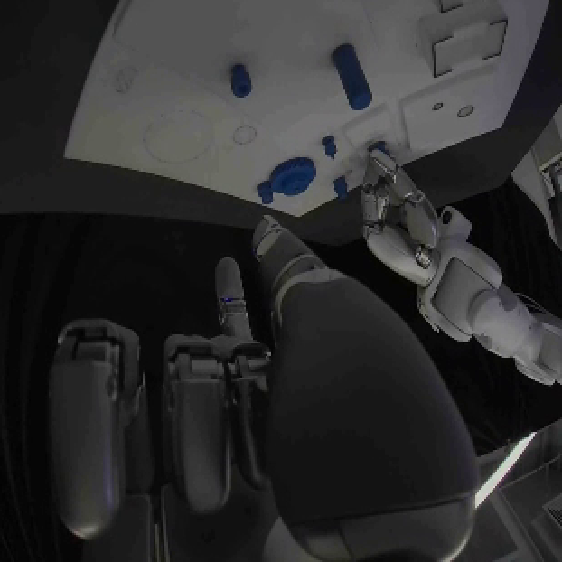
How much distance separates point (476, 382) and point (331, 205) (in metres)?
0.993

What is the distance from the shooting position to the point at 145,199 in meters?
0.268

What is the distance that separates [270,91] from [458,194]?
653 millimetres

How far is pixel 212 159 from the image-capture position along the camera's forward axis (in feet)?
0.795

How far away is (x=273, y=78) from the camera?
15.3 centimetres

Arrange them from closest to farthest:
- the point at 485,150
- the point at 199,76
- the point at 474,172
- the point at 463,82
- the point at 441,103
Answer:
the point at 199,76, the point at 463,82, the point at 441,103, the point at 485,150, the point at 474,172

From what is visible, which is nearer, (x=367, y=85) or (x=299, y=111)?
(x=367, y=85)

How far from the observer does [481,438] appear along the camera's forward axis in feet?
2.783

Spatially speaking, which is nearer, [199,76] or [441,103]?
[199,76]

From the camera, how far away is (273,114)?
0.189 meters

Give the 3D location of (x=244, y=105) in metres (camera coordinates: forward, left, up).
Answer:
(0.170, 0.028, 0.110)

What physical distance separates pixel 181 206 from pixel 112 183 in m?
0.111

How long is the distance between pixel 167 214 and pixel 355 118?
0.263m

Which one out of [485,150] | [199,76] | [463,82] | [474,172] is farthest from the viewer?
[474,172]

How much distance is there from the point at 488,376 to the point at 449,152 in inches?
39.10

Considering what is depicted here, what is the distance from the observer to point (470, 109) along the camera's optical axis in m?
0.214

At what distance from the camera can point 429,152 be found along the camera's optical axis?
12.67 inches

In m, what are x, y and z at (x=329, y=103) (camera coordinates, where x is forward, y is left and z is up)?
(0.208, -0.046, 0.137)

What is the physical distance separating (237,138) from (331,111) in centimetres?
9.5

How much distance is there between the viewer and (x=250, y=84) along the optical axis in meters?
0.137

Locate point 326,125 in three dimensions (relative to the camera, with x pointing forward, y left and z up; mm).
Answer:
(239, -47, 134)

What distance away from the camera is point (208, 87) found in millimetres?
144

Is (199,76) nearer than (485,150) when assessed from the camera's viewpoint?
Yes
